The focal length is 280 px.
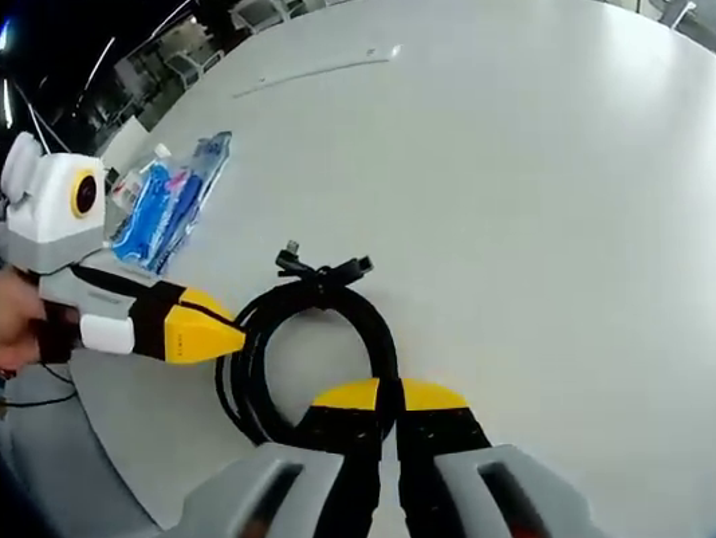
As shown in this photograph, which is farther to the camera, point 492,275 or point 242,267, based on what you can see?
point 242,267

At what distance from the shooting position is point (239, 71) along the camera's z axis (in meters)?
0.49

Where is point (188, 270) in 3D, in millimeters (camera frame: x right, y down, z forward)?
(-156, 4, 226)

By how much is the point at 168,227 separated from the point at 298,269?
0.20m

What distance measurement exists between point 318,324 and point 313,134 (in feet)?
0.60

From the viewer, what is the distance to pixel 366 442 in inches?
2.65

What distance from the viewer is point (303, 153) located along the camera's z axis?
23.7 cm

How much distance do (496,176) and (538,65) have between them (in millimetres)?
195

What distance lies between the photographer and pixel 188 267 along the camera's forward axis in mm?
228

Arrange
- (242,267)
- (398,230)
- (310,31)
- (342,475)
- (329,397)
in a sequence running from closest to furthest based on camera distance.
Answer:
1. (342,475)
2. (329,397)
3. (398,230)
4. (242,267)
5. (310,31)

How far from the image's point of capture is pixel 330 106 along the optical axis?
0.26 m

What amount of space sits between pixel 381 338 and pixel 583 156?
0.19 m

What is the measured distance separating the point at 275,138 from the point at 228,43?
11.402 feet

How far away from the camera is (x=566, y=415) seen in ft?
0.31

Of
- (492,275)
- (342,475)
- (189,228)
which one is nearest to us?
(342,475)

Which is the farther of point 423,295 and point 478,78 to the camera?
point 478,78

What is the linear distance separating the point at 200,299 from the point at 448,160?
18.8 cm

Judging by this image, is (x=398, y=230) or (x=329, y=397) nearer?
(x=329, y=397)

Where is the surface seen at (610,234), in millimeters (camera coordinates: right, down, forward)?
(151, -18, 119)

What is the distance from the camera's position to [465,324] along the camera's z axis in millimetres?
134

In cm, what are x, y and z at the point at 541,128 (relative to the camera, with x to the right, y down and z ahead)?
(14.1, -10.9, 16.6)

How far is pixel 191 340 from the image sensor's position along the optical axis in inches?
5.01

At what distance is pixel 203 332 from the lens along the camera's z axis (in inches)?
5.16
